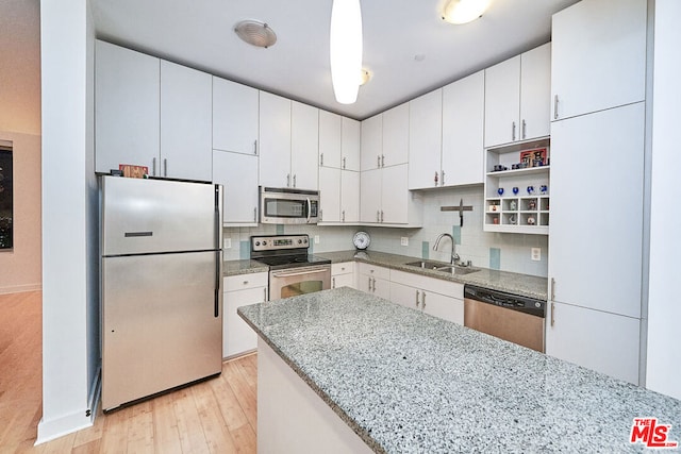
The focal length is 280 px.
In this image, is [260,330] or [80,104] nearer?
[260,330]

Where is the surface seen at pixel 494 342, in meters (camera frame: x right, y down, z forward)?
(0.56, 0.42, 1.02)

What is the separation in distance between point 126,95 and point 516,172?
3.09m

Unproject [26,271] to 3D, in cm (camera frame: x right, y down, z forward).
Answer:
(-486, 69, 434)

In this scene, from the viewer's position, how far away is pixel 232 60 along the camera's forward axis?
2.37 meters

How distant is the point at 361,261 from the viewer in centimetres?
325

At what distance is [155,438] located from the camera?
164 centimetres

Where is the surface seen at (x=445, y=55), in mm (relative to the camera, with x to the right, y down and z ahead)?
(841, -1375, 2254)

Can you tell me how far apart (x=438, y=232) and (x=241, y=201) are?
2087 millimetres

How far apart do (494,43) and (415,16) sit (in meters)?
0.71

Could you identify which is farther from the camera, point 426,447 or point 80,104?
point 80,104

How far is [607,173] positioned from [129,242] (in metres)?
2.91

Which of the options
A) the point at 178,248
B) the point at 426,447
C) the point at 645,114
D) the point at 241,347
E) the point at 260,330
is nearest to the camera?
the point at 426,447

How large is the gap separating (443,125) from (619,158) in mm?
1388

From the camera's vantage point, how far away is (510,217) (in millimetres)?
2371

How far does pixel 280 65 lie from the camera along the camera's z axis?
243 cm

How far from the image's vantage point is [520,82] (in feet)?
6.94

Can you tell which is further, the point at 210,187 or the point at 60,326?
the point at 210,187

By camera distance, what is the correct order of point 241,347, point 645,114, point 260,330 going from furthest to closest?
point 241,347 → point 645,114 → point 260,330

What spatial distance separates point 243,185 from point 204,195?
637mm

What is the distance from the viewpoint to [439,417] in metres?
0.63

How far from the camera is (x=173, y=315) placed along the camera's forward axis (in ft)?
6.63

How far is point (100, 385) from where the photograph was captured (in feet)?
6.64
